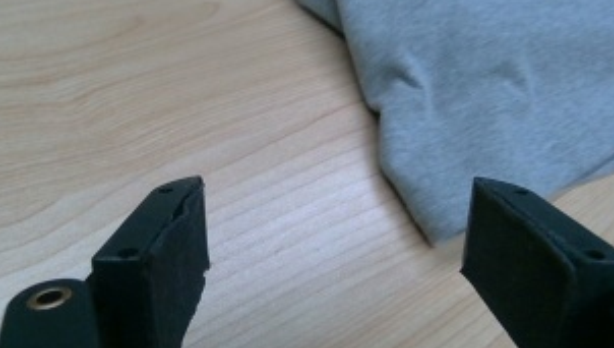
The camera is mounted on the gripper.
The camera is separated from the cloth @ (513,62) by 206 millimeters.
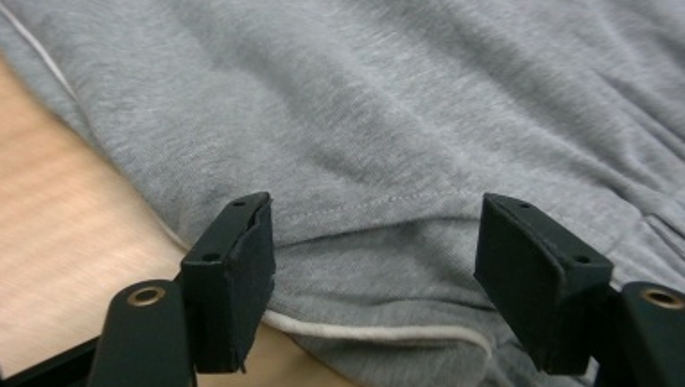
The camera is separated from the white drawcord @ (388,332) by 93 millimeters.
